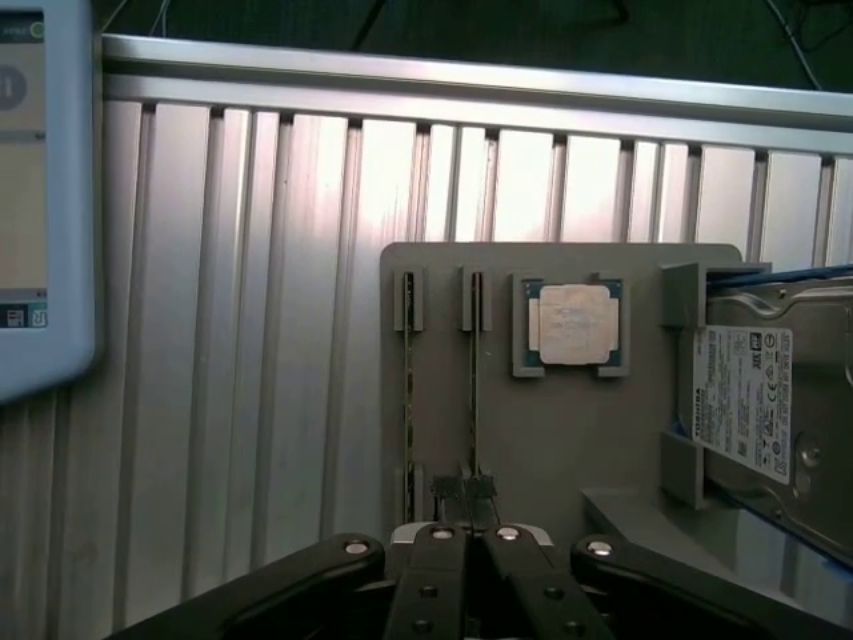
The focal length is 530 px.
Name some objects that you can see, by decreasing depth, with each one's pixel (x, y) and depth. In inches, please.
gray plastic tray: [552, 438]; 11.8 in
computer processor chip: [568, 324]; 11.2 in
light blue tablet: [49, 126]; 10.6 in
silver hard drive: [779, 440]; 8.3 in

